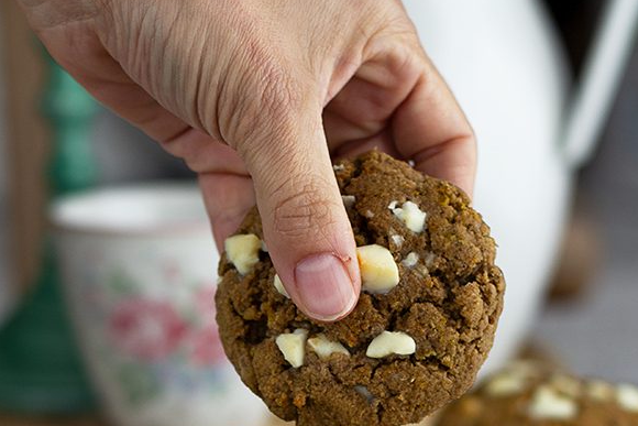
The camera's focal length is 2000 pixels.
required jaw opening for the cookie held in hand at (388, 318) - 7 cm
the cookie held in hand at (388, 318) depth estimate - 49 cm
